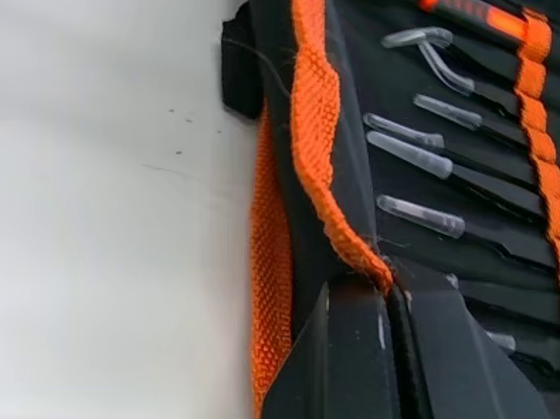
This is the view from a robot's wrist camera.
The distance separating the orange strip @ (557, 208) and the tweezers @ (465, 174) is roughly 3.5cm.
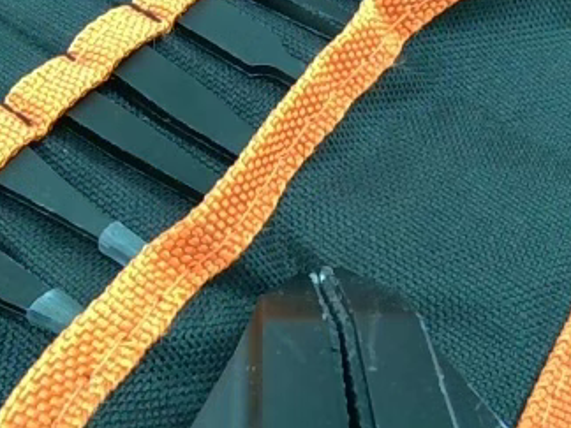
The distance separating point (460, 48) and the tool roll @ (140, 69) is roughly 5.7cm.
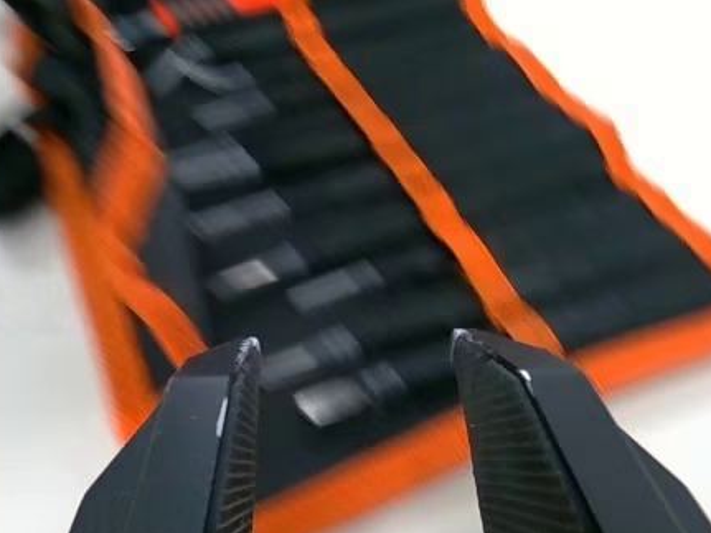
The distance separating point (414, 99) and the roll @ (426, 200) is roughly 4.8cm.
